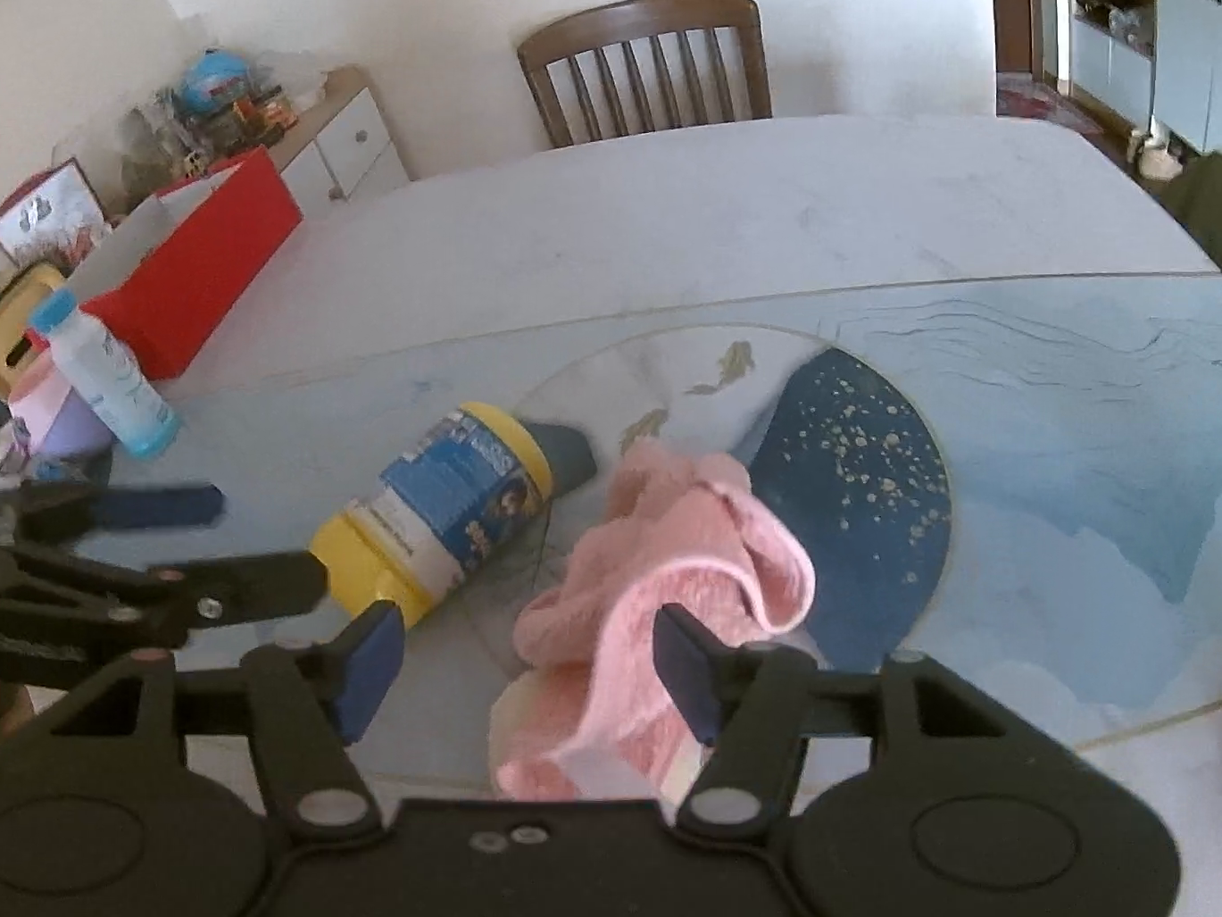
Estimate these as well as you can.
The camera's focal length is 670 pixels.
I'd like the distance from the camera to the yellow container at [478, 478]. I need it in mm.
I'd estimate 273 millimeters.
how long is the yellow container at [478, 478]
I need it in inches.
About 4.3 inches.
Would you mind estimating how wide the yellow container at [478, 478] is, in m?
I'd say 0.058 meters.
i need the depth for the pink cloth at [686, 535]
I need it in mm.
Depth: 196 millimeters.
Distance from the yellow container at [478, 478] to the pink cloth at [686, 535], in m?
It's about 0.105 meters.
